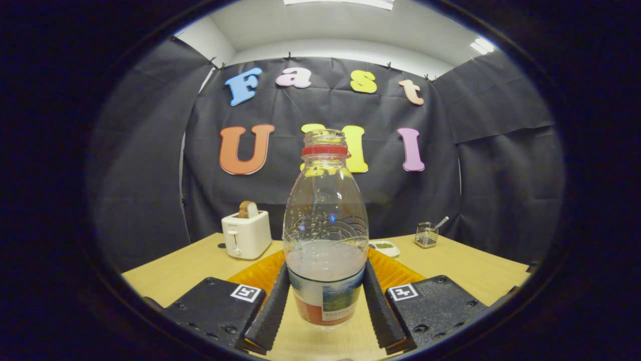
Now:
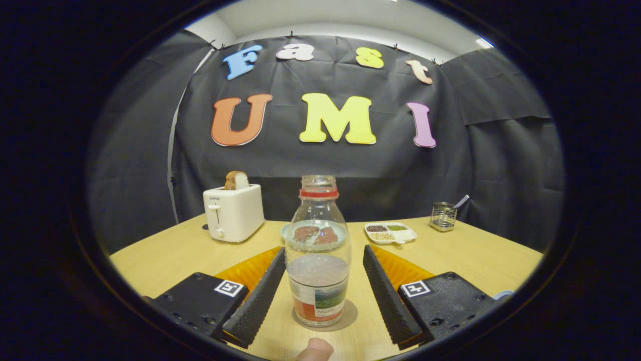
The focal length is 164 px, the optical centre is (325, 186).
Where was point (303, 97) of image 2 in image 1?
[302, 128]
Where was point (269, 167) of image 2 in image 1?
[274, 194]
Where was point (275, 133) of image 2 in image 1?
[278, 163]
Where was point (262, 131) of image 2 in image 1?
[266, 162]
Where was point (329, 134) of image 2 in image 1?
hidden
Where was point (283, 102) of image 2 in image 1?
[284, 133]
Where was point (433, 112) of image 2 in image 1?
[423, 135]
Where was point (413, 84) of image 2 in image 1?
[405, 107]
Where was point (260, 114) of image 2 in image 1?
[263, 145]
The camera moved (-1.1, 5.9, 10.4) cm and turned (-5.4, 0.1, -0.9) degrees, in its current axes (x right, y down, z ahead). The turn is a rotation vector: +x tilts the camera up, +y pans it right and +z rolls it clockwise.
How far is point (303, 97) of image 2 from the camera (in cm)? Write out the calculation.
Match in image 1: (302, 128)
Lens distortion: too large to triangulate
Depth ≈ 66.1 cm
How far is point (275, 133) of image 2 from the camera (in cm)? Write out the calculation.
Match in image 1: (278, 163)
Lens distortion: too large to triangulate
Depth ≈ 65.0 cm
